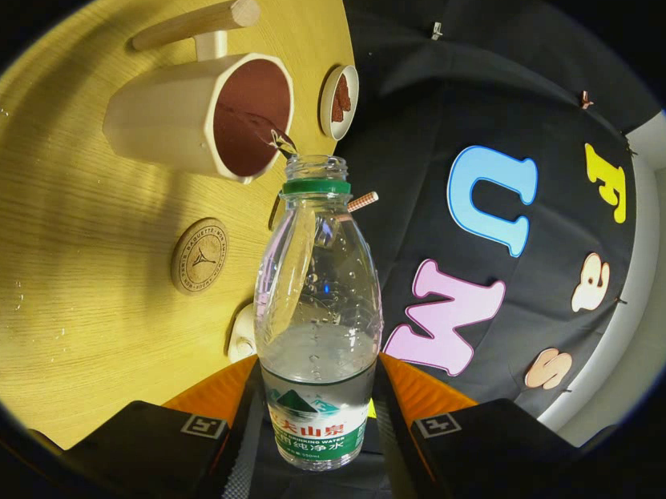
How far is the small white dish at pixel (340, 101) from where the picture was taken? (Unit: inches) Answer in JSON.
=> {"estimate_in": 19.5}
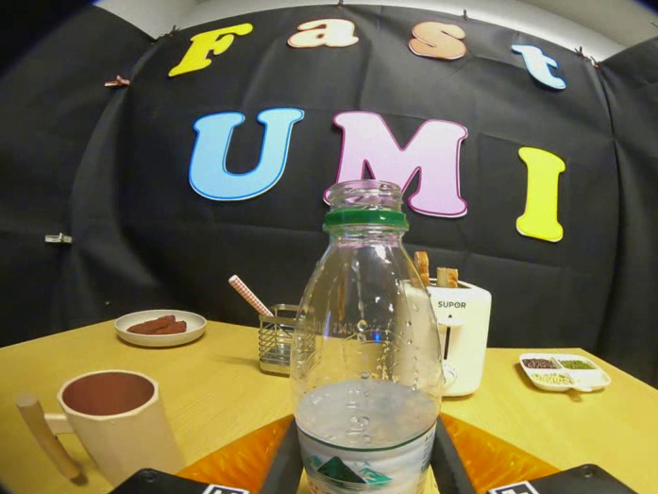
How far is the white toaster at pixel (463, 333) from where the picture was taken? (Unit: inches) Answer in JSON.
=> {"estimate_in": 12.6}
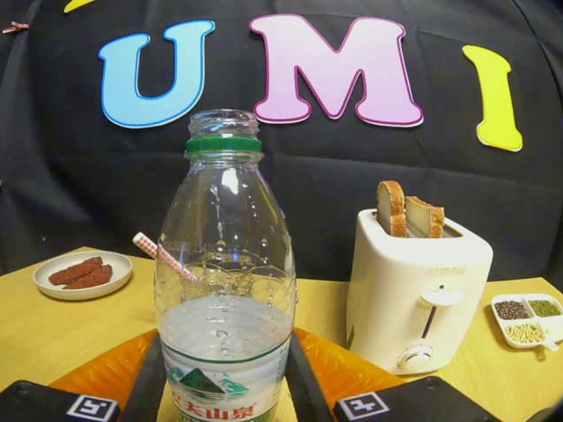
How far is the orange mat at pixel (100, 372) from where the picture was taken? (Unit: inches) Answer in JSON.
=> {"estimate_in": 3.1}
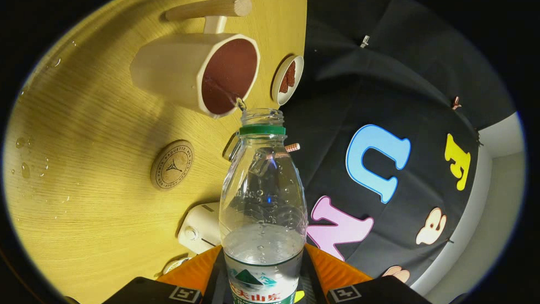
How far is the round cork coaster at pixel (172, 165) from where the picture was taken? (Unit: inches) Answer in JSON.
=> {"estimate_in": 9.3}
